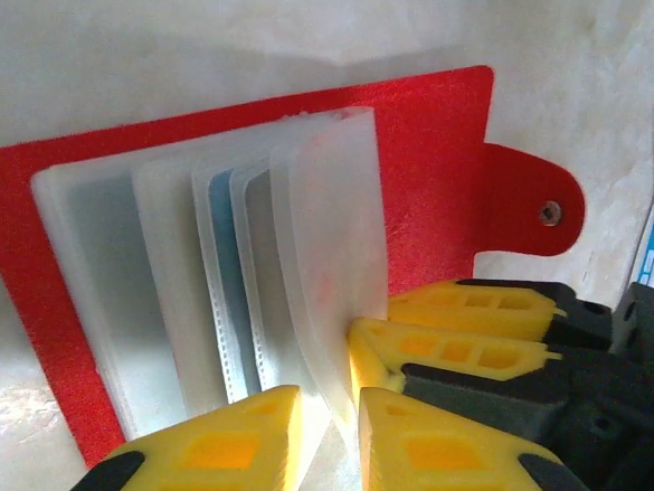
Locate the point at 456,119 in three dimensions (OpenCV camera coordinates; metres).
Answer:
(0.049, -0.047, 0.165)

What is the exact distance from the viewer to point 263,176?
0.354 ft

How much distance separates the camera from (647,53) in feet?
0.880

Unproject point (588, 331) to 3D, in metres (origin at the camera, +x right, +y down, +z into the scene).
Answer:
(0.075, 0.025, 0.125)

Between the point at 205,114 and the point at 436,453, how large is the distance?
3.62 inches

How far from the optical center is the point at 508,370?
10.9cm

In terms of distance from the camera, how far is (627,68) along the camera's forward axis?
25.7 centimetres

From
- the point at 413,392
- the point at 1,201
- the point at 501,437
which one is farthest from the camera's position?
the point at 413,392

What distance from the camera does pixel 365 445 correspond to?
8.0 centimetres

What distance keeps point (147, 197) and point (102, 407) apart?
57 mm

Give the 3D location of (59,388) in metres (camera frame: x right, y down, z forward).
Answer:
(-0.064, 0.034, 0.105)

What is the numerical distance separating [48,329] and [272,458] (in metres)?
0.068

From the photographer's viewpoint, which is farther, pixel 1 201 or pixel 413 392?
pixel 413 392

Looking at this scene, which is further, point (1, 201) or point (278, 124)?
point (278, 124)

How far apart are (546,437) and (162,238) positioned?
0.331ft

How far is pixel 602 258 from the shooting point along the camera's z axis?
301 mm

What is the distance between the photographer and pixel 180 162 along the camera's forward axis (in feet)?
0.336

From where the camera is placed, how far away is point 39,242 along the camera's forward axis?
94 millimetres

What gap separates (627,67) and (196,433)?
0.995 feet

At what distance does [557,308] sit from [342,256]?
0.068 m

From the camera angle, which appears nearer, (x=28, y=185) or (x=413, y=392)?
(x=28, y=185)

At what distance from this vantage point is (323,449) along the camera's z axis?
171 mm

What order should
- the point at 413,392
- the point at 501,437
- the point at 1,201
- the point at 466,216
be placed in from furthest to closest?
the point at 466,216 > the point at 413,392 > the point at 1,201 > the point at 501,437
